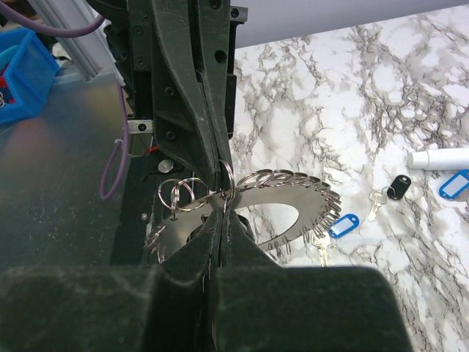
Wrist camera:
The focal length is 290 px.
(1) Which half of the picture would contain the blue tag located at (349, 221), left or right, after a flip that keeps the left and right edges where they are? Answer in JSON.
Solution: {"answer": "right"}
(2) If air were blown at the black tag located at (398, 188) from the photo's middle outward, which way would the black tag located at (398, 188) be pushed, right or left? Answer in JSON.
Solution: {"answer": "right"}
